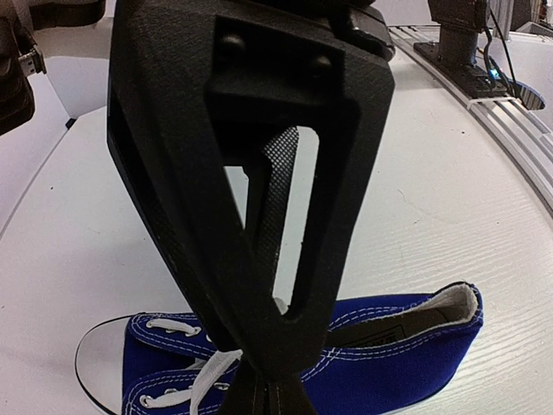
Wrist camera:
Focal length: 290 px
Question: So how much further back is the point at <409, 72> than the point at <31, 301>, then?
(A) 0.346 m (B) 0.727 m (C) 0.078 m (D) 0.164 m
Answer: (D) 0.164 m

Question: the point at <135, 76> or the point at <17, 252> nearer to camera
(A) the point at <17, 252> (B) the point at <135, 76>
Answer: (B) the point at <135, 76>

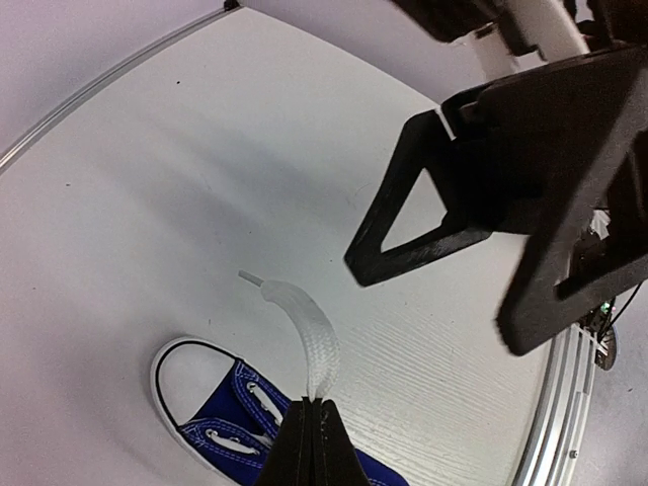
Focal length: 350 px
Question: So how much further back is the point at <209, 240> than the point at <519, 298>, then?
(A) 0.434 m (B) 0.702 m (C) 0.166 m (D) 0.268 m
Answer: (D) 0.268 m

Question: the point at <558, 38> or the point at <268, 437> nearer to camera
(A) the point at <558, 38> (B) the point at <268, 437>
Answer: (A) the point at <558, 38>

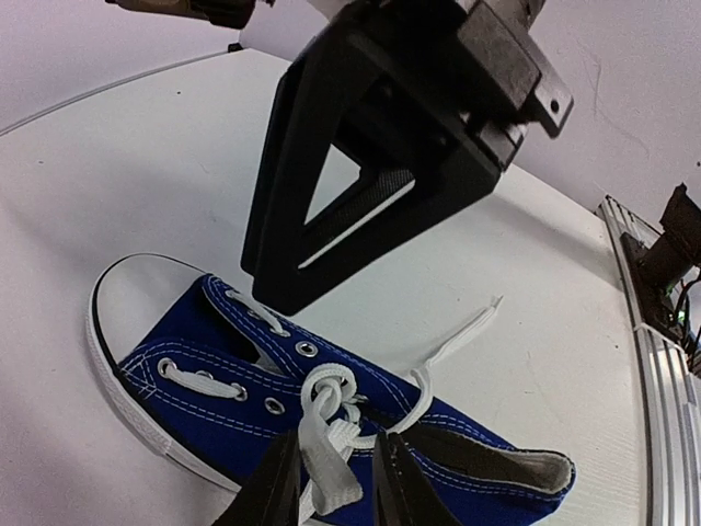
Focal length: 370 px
Question: So how much further back is the point at <489, 249> than the point at <372, 309>, then?
(A) 0.092 m (B) 0.325 m (C) 0.613 m (D) 0.173 m
Answer: (A) 0.092 m

Question: the point at <395, 275> or the point at <218, 298> nearer to camera
(A) the point at <218, 298> (B) the point at <395, 275>
Answer: (A) the point at <218, 298>

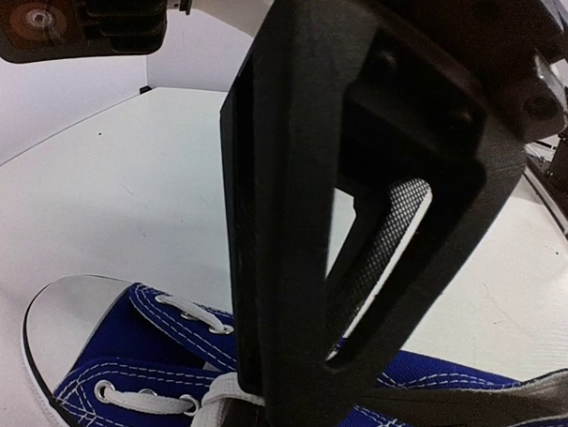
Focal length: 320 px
Question: So how much further back is the point at <430, 408> than the point at <143, 50>, then?
(A) 0.022 m (B) 0.036 m
Answer: (A) 0.022 m

Question: the point at <203, 330> or the point at <353, 394> nearer to camera
(A) the point at <203, 330> (B) the point at <353, 394>
Answer: (B) the point at <353, 394>

